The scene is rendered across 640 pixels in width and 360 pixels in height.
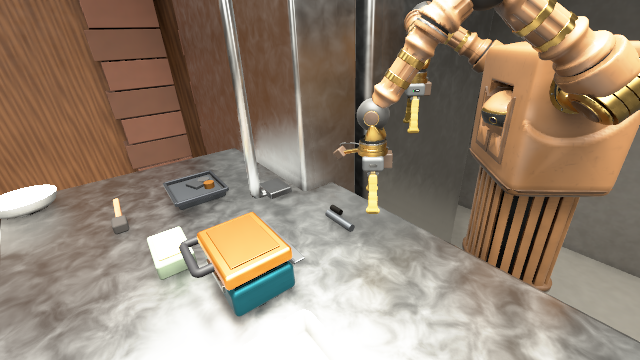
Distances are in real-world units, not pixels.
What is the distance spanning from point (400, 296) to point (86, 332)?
0.584 metres

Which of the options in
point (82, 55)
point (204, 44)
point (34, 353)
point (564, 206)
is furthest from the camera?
point (82, 55)

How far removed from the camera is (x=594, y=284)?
162.1 cm

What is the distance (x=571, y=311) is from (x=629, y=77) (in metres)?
0.415

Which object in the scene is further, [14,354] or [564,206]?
[564,206]

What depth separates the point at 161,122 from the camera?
2.417 metres

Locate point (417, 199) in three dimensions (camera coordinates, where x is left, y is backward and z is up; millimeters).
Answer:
(-509, -1493, -102)

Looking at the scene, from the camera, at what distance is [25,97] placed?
2034mm

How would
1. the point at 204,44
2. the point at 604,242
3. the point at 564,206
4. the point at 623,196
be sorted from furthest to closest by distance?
the point at 604,242
the point at 623,196
the point at 204,44
the point at 564,206

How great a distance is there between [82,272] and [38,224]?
36.7cm

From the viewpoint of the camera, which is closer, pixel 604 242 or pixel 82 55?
pixel 604 242

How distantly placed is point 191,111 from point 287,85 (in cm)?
219.8

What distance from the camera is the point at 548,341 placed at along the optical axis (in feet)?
1.522

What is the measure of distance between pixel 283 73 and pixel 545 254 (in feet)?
3.093

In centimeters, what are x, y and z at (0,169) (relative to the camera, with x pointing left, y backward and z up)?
(231.8, -207.5, 7.6)

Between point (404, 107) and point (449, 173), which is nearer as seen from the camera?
point (404, 107)

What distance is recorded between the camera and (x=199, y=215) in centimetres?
86.5

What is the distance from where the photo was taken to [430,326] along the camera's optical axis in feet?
1.632

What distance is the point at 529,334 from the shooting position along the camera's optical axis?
476 millimetres

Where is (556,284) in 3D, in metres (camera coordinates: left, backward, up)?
(-1.350, -1.633, -0.597)

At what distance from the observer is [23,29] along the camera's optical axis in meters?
1.926

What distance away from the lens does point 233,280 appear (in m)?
0.489

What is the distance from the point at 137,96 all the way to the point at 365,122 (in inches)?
91.11
